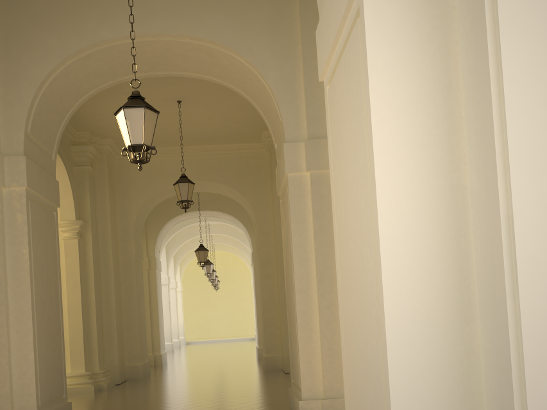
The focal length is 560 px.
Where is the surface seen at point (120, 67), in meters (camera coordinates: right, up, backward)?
(-2.37, 2.09, -9.07)

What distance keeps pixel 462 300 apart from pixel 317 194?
184 inches

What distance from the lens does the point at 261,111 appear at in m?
9.42

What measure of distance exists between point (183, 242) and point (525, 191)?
2749 cm

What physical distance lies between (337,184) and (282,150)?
379 cm

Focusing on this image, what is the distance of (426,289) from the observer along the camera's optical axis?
3279 millimetres

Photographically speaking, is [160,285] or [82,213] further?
[160,285]

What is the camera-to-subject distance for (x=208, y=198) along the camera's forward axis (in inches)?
830

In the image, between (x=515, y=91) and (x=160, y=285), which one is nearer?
(x=515, y=91)

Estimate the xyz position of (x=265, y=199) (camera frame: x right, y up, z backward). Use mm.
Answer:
(-245, 142, -16623)

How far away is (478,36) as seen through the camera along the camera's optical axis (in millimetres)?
3306

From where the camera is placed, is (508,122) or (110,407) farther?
(110,407)

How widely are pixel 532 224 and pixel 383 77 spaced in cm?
122

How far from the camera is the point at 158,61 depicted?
9.09m

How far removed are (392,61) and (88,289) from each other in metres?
12.2

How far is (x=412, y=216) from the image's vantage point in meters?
3.36

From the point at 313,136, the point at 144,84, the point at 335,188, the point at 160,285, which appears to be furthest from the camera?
the point at 160,285

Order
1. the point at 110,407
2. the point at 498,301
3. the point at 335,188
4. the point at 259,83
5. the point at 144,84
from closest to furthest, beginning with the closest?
the point at 498,301 → the point at 335,188 → the point at 259,83 → the point at 110,407 → the point at 144,84

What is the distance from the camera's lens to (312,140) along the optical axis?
26.2 feet

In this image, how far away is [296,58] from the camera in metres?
8.35

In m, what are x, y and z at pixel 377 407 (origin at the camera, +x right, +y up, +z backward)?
(0.66, -1.27, -3.43)

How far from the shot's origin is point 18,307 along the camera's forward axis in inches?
291

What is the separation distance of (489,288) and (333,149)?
1.92m
